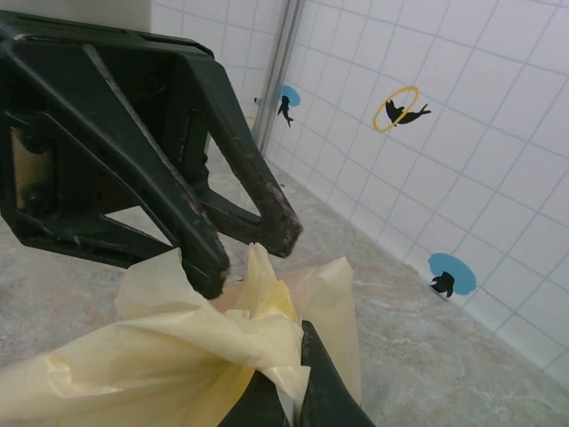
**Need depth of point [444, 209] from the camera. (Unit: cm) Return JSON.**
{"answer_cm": 61.4}

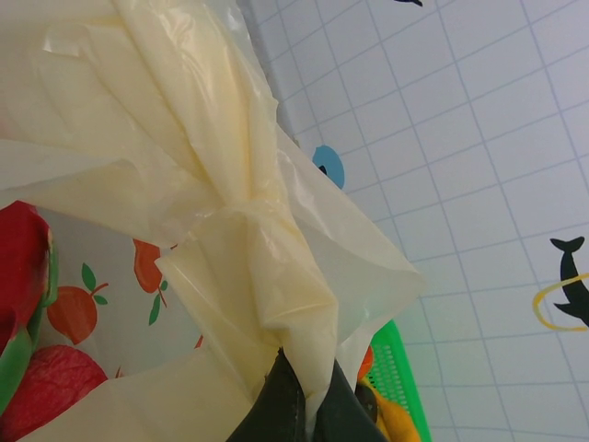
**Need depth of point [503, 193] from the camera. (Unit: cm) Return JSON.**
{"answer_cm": 50.2}

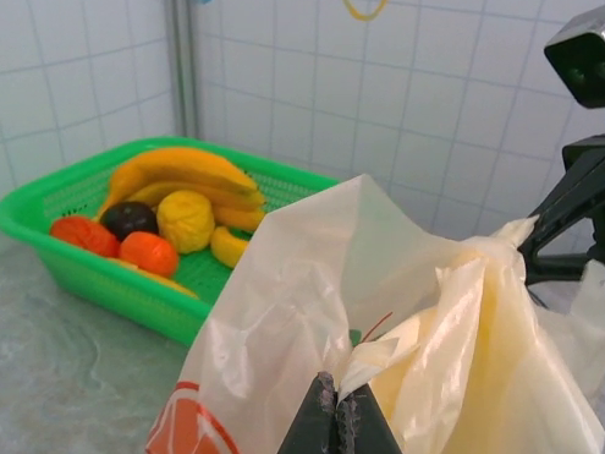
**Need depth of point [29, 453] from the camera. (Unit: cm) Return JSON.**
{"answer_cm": 37.1}

